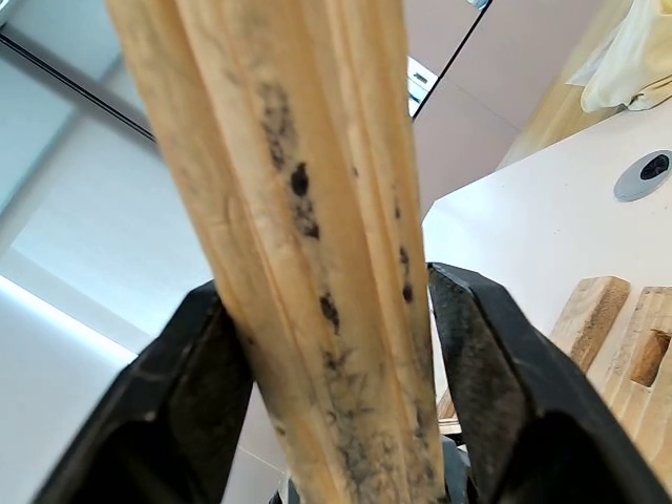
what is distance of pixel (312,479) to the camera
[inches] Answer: Maybe 2.9 in.
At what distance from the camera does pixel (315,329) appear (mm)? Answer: The camera is 65 mm from pixel (315,329).
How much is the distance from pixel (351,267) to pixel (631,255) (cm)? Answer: Around 32.8 cm.
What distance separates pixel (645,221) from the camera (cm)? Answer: Looks like 28.0 cm.
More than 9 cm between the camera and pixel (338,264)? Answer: no
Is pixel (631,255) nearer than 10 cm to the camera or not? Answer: no
